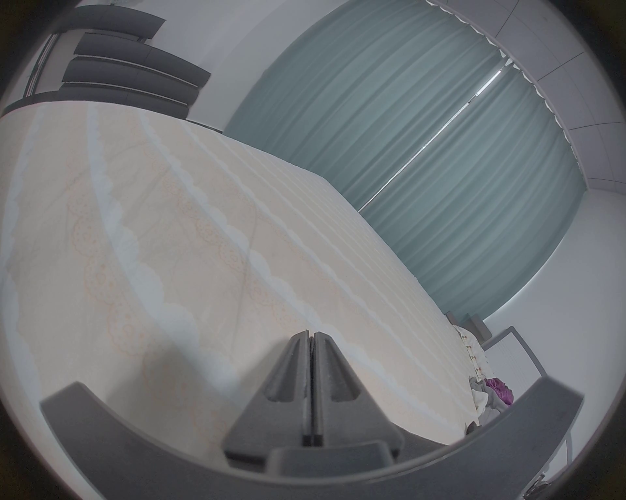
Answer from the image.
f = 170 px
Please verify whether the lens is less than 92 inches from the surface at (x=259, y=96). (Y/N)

Y.

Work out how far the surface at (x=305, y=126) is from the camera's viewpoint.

50.3 inches.

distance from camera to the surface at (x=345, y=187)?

51.4 inches.

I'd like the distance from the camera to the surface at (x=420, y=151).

41.4 inches.

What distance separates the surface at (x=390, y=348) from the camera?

7.1 inches.

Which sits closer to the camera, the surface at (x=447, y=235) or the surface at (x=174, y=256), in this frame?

The surface at (x=174, y=256).

